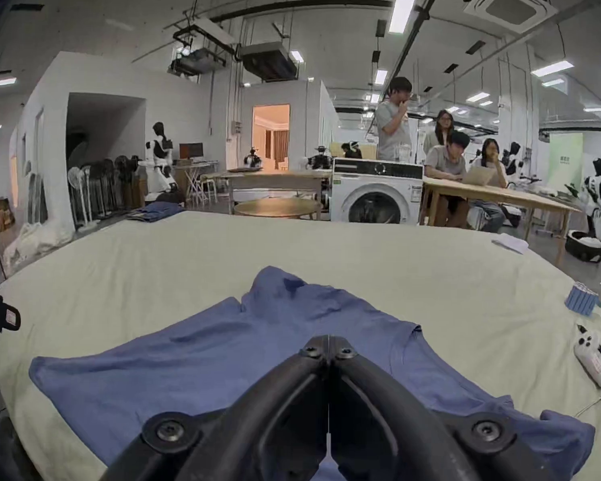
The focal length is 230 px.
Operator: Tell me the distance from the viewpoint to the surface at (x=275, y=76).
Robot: Close to 512.2cm.
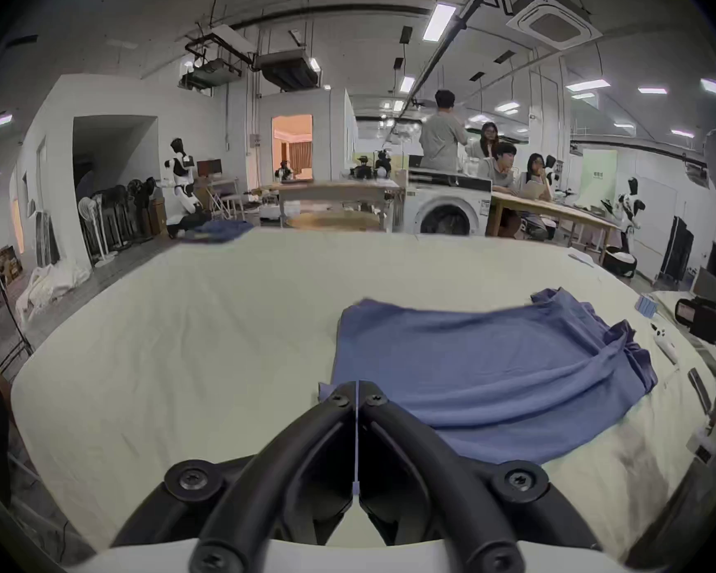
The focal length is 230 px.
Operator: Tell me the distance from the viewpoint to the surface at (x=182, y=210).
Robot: Close to 288.5cm.
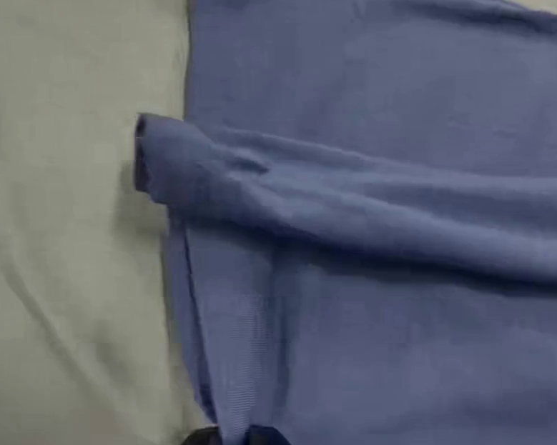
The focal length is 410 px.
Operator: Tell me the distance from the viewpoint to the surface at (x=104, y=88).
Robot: Close to 17.4cm.
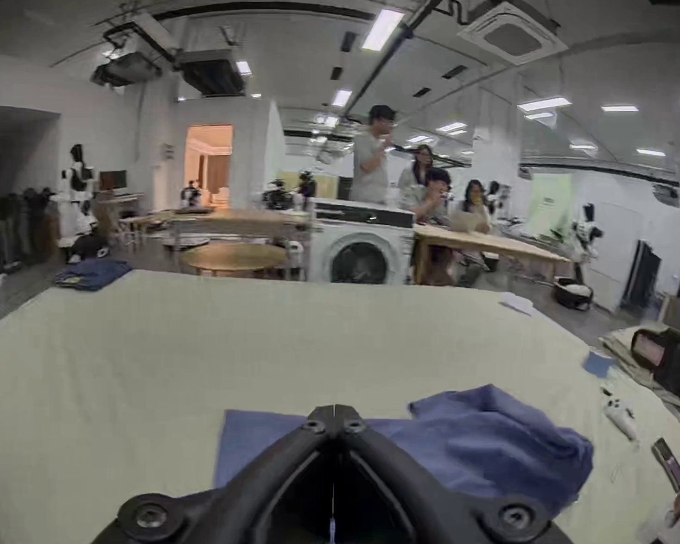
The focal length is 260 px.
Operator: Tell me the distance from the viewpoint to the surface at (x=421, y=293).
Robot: Close to 99.5cm.
